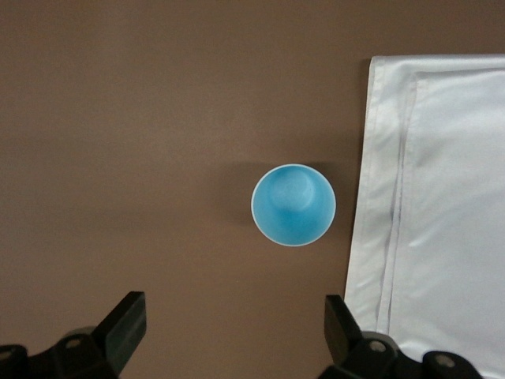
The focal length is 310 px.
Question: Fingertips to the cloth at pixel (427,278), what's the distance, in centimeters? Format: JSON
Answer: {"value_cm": 28.9}

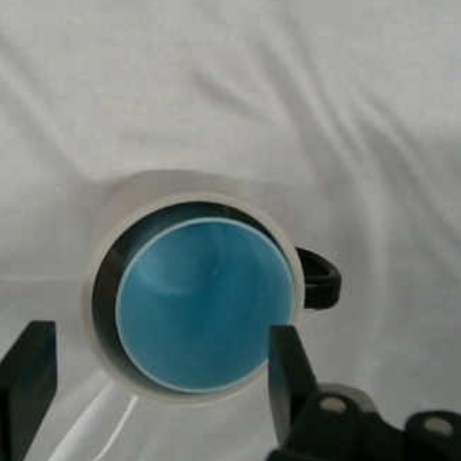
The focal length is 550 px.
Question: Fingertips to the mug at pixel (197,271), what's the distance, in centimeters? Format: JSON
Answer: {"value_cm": 14.0}

